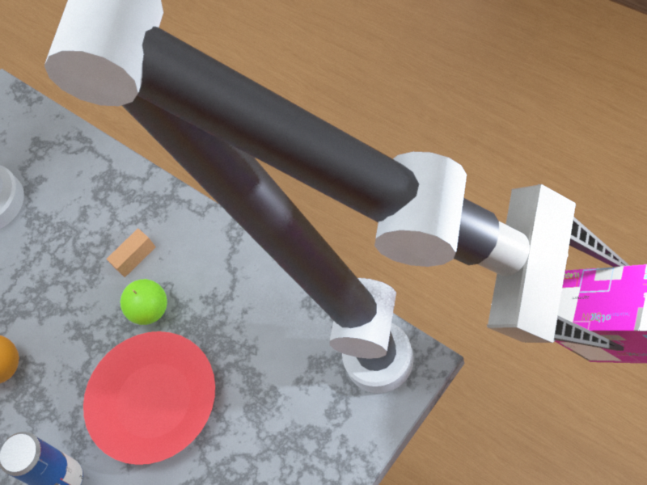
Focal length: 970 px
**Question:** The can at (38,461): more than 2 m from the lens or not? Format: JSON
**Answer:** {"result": false}

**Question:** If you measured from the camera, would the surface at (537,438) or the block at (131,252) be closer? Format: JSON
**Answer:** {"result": "block at (131,252)"}

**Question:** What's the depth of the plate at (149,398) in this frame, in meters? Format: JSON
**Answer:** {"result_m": 1.28}

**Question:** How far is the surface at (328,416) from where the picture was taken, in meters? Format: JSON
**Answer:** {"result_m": 1.23}

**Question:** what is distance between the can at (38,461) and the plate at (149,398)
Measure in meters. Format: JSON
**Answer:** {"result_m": 0.19}

